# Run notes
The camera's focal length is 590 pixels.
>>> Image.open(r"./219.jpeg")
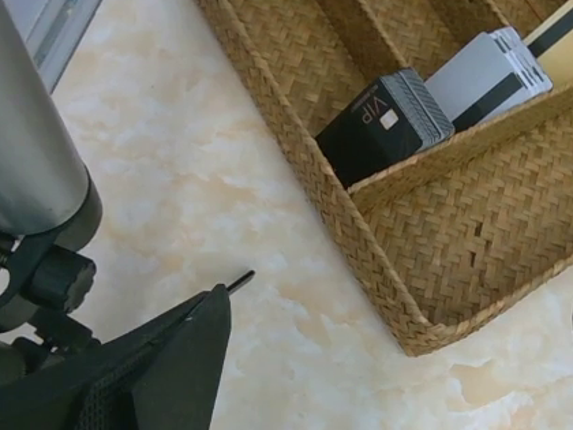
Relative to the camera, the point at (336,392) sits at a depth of 36.2 centimeters.
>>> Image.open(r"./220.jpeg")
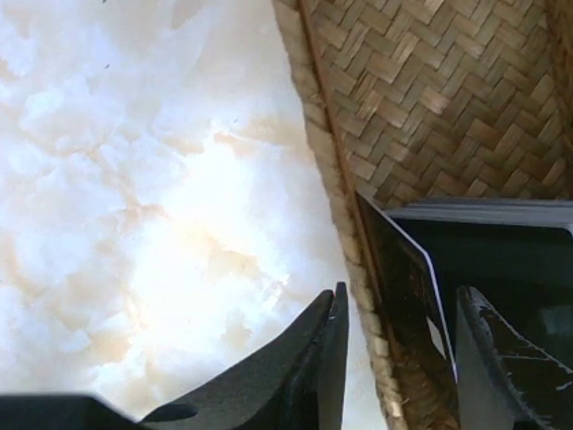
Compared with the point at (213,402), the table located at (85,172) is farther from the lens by 15.1 centimeters.
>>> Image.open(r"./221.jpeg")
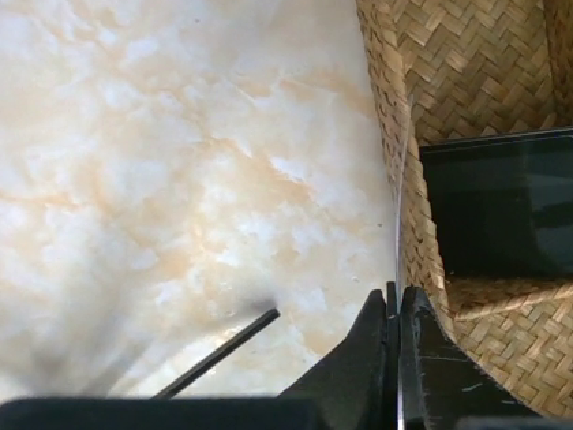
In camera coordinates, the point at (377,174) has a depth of 27.2 centimeters.
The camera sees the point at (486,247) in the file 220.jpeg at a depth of 17.0 centimeters.
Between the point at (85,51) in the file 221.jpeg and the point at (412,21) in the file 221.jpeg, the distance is 14.0 centimeters.
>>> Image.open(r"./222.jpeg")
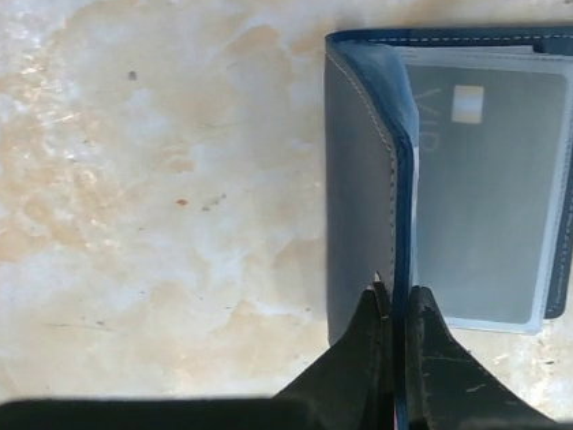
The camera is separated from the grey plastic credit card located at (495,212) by 17.9 centimeters.
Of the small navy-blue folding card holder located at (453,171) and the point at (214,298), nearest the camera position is the small navy-blue folding card holder located at (453,171).
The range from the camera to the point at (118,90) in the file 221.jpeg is 27.1 centimeters.
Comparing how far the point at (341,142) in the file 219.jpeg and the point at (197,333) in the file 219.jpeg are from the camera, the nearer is the point at (197,333) in the file 219.jpeg.
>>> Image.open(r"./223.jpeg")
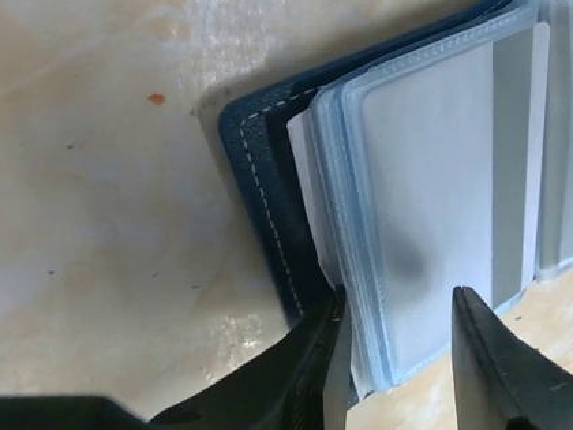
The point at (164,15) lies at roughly 10.6 centimeters from the camera.
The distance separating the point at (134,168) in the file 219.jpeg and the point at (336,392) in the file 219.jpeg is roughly 19.7 centimeters.
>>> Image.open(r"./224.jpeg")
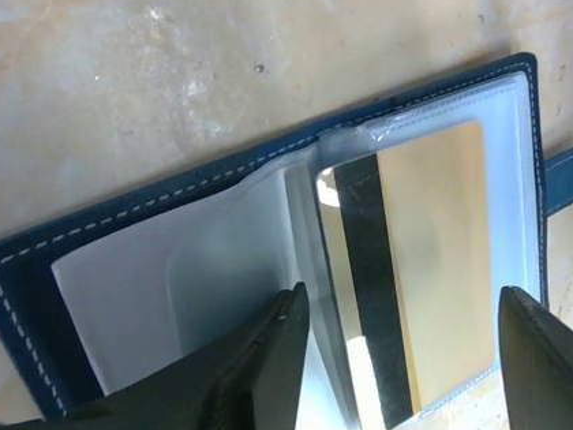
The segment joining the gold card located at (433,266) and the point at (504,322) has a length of 3.7 centimeters.
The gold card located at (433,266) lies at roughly 16.3 centimeters from the camera.
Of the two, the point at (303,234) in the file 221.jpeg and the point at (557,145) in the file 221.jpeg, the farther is the point at (303,234) in the file 221.jpeg.
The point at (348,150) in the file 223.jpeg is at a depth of 12.5 centimeters.
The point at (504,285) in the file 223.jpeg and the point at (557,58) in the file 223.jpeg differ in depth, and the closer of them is the point at (557,58) in the file 223.jpeg.
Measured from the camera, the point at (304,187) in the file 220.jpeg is 22.2 centimeters away.
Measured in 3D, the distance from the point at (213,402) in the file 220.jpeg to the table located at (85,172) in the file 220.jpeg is 16.8 centimeters.
